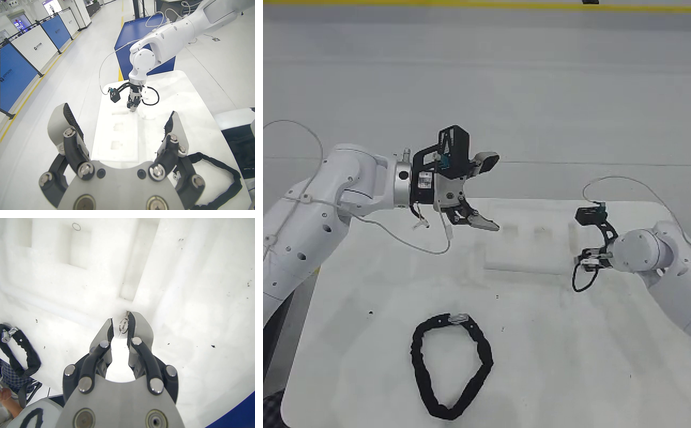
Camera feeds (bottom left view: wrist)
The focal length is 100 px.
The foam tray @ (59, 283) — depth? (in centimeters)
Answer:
14.4 cm.
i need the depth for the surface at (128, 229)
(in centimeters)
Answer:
10.2 cm.
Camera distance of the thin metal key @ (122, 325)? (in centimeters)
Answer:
14.1 cm.
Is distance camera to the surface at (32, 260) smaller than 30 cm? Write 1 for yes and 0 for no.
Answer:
1
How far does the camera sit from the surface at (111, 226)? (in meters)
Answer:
0.104 m.
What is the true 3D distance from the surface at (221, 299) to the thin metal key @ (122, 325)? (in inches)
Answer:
5.9 in.
